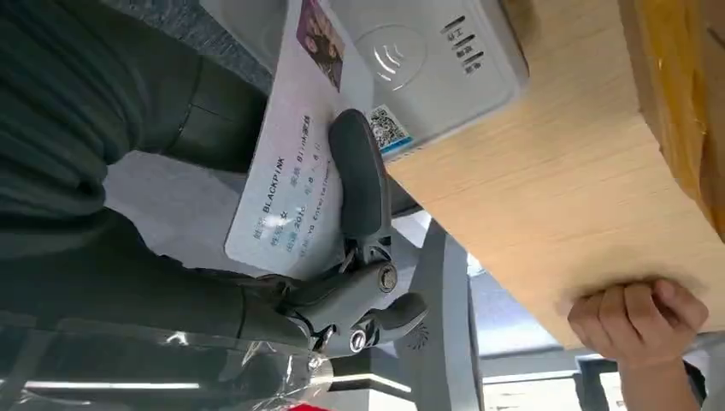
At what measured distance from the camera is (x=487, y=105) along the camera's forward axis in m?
0.158

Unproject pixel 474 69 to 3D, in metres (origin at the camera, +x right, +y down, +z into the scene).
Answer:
(0.044, -0.054, 0.145)

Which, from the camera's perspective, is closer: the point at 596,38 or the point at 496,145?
the point at 596,38

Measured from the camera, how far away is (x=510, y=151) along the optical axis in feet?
0.720

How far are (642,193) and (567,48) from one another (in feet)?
0.449

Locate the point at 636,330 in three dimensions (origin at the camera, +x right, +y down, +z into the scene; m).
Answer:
(0.244, 0.110, 0.327)

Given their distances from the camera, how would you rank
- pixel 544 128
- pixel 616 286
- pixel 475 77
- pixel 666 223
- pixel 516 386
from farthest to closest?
1. pixel 516 386
2. pixel 616 286
3. pixel 666 223
4. pixel 544 128
5. pixel 475 77

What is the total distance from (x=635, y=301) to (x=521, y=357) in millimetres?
3262

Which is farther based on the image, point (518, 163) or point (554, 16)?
point (518, 163)

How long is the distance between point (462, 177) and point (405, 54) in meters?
0.117

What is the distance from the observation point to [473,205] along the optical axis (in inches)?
10.41

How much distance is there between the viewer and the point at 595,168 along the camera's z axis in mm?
227

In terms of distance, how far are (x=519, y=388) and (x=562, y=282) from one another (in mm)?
3368

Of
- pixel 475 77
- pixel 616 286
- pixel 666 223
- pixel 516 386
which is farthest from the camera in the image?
pixel 516 386

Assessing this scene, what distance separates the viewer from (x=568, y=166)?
22.6cm

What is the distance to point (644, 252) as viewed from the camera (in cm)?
30.0

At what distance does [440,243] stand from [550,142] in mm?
1173

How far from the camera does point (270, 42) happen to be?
0.476 feet

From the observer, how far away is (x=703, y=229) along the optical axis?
0.894 ft

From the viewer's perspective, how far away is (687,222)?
266 millimetres

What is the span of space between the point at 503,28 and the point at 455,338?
1231mm

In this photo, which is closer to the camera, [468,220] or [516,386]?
[468,220]

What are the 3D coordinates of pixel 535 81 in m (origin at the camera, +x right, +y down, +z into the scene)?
(0.084, -0.062, 0.180)
